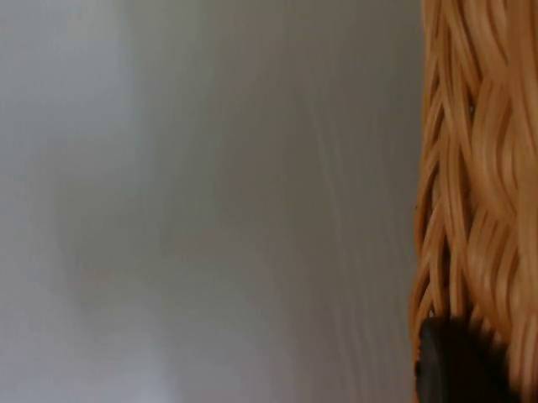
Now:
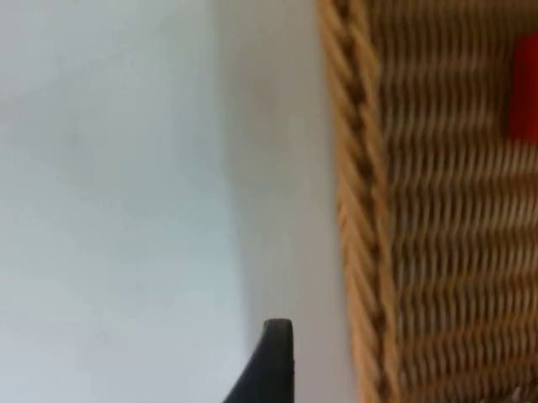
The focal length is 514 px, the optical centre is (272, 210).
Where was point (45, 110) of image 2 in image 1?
out of view
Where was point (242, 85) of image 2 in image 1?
[198, 125]
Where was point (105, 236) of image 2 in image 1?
out of view
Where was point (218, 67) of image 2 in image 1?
[162, 98]
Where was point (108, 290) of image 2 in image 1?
out of view
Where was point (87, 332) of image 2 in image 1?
out of view
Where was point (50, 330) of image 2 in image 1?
out of view
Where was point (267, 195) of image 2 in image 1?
[230, 284]
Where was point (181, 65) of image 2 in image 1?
[105, 91]
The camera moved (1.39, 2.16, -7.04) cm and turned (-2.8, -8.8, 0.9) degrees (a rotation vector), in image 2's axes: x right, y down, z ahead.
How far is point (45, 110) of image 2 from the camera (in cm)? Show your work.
Same point in image 1: out of view, so can't triangulate
Depth by eye ~ 19.5 cm
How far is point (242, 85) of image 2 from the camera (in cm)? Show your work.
Same point in image 1: (198, 125)
Lens distortion: small
Corrected for the turn = (198, 125) rotated by (2.8, 8.8, -0.9) degrees = (276, 101)
Disparity in x = 276 - 242 = 34 px
Pixels from centre = 276 - 272 = 4 px
Depth = (focal length * move right - pixels from centre * move ahead) / disparity = (514 * 1.39 - 4 * (-7.04)) / 34 = (714.46 - (-28.16)) / 34 = 742.62 / 34 = 21.8 cm
